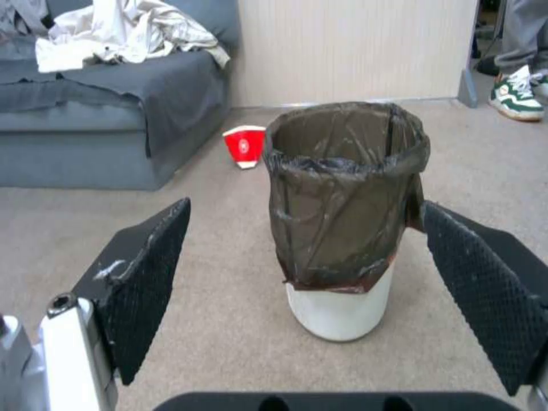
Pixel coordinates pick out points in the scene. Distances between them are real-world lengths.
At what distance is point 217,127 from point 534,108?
1.279 meters

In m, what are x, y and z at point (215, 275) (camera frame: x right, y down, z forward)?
(-0.124, 0.108, 0.597)

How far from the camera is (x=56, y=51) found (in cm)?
101.7

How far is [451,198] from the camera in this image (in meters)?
0.739

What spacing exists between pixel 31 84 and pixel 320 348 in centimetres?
99.3

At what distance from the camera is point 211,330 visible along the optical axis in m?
0.495

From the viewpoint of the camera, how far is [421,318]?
47.6cm

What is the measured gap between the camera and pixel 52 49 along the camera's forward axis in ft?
3.371

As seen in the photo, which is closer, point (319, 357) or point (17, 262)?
point (319, 357)

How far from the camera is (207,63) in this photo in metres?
1.122

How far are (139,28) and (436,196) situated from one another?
1125mm

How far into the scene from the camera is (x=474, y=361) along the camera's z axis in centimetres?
41.5

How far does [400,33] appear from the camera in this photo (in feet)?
4.210

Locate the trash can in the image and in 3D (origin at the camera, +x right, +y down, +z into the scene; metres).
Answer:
(343, 223), at (0.091, 0.016, 0.367)

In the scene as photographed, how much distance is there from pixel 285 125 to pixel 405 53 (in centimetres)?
110.2

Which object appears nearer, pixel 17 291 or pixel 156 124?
pixel 17 291

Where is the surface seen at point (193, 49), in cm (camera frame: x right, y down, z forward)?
(-32.9, -48.2, 113.8)

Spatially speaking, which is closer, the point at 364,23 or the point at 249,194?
the point at 249,194
